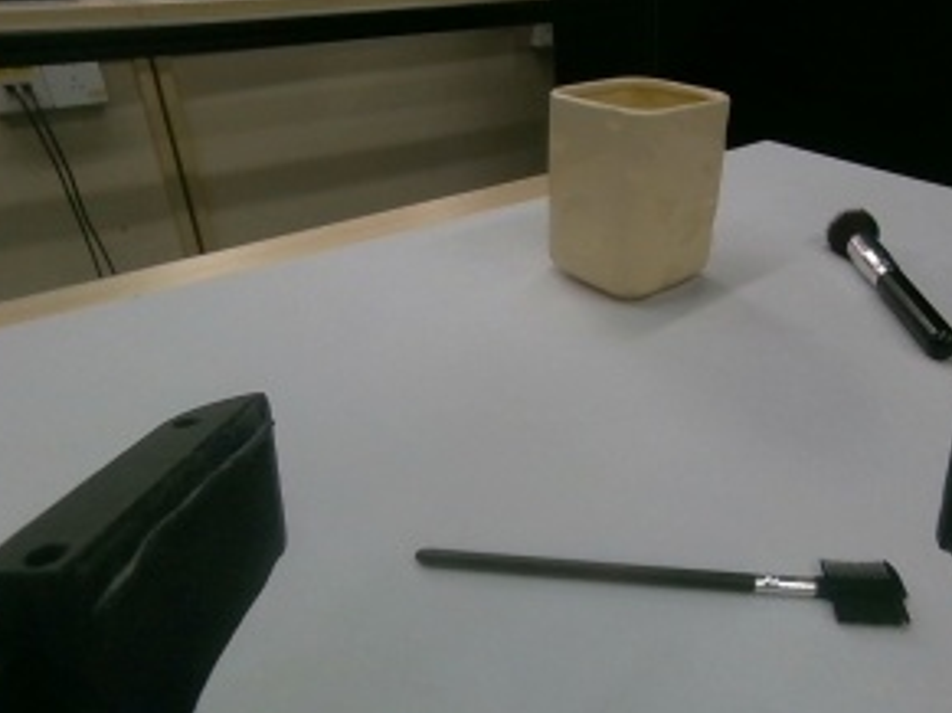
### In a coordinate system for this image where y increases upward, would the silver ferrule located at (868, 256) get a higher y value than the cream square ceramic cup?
no

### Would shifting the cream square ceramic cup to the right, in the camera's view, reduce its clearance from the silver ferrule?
yes

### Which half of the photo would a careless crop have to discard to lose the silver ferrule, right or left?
right

